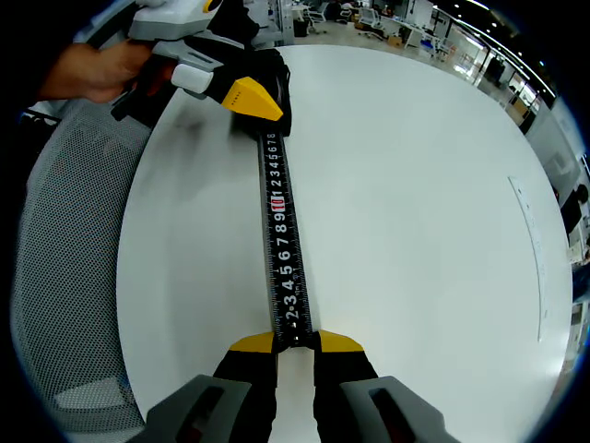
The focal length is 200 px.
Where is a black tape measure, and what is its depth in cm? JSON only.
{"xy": [288, 290], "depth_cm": 11.5}
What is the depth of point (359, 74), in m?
0.220
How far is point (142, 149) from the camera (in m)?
0.212
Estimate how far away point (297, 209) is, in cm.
15.2
